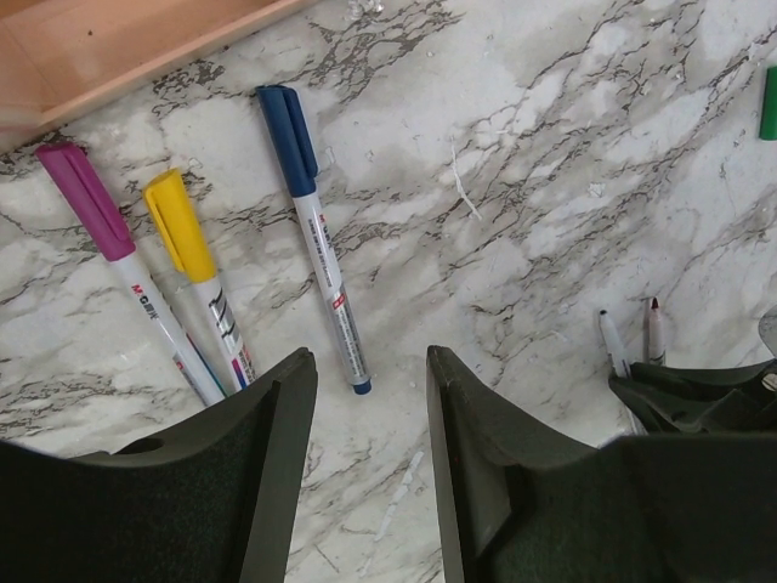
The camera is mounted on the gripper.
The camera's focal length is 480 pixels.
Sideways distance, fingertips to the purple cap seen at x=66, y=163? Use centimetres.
9.8 cm left or so.

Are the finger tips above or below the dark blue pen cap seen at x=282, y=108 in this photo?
In the photo, the finger tips are below the dark blue pen cap seen at x=282, y=108.

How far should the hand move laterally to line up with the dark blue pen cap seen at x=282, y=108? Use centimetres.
3.2 cm left to line up with the dark blue pen cap seen at x=282, y=108.

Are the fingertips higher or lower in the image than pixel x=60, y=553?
In the image, the fingertips appear higher than pixel x=60, y=553.

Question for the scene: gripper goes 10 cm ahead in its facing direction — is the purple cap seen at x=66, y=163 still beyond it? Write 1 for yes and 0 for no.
0

